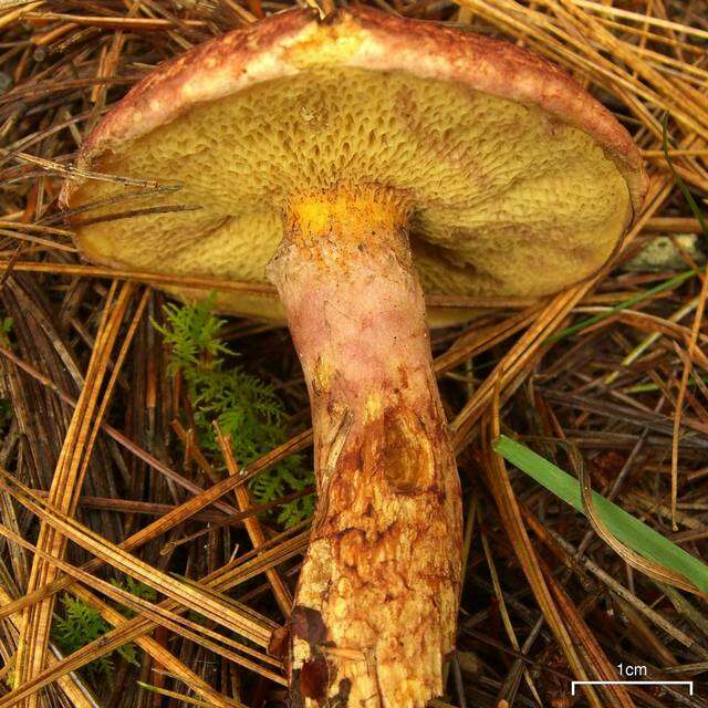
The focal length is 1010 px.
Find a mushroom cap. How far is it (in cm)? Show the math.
Position in the image: (352, 131)
Edge pixels: (82, 153), (639, 162)
Apparent size = sqrt((639 - 82)^2 + (162 - 153)^2) = 557 px
True size ≈ 4.4 cm
Depth = focal length * true size / apparent size = 1010 * 4.4 / 557 = 8.0 cm
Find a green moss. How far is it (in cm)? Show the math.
Position in the image: (232, 405)
Edge pixels: (170, 303), (303, 518)
Apparent size = sqrt((303 - 170)^2 + (518 - 303)^2) = 253 px
True size ≈ 2.4 cm
Depth = focal length * true size / apparent size = 1010 * 2.4 / 253 = 9.6 cm
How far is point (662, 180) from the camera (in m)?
0.105
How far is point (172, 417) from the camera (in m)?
0.096
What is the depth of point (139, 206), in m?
0.089
